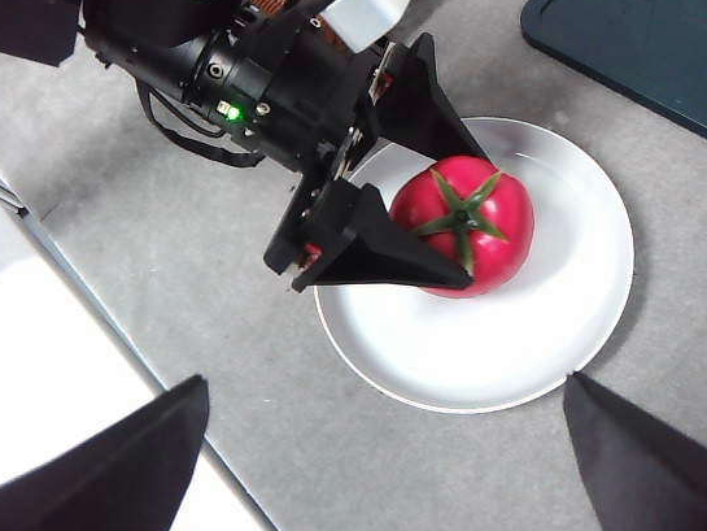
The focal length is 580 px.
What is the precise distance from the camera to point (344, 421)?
342 millimetres

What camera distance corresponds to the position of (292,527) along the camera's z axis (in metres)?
0.329

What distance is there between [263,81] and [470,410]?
19.2cm

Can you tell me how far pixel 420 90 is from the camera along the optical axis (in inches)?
11.49

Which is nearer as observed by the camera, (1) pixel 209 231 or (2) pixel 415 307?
(2) pixel 415 307

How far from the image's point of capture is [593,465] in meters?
0.105

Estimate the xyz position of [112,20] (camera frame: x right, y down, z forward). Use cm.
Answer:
(-9.0, -9.2, 22.4)

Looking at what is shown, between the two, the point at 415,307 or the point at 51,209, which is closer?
the point at 415,307

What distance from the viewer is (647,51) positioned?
362 millimetres

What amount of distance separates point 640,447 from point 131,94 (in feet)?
1.686

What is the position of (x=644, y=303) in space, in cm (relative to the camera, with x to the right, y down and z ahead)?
(15.8, 2.1, 31.1)

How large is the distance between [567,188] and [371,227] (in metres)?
0.155

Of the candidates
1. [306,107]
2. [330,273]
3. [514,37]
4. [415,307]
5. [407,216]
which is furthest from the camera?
[514,37]

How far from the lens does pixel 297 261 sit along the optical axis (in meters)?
0.265

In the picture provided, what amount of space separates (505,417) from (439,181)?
0.132 meters

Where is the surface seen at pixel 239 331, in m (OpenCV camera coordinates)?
(-0.074, 0.043, 0.388)

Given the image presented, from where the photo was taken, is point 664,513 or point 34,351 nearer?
point 664,513

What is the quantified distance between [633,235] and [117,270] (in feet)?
1.156

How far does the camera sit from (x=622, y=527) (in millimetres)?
97

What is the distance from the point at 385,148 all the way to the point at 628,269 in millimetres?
166

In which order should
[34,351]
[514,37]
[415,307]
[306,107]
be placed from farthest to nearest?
1. [34,351]
2. [514,37]
3. [415,307]
4. [306,107]

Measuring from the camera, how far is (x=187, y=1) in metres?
0.215

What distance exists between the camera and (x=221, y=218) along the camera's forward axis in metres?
0.429
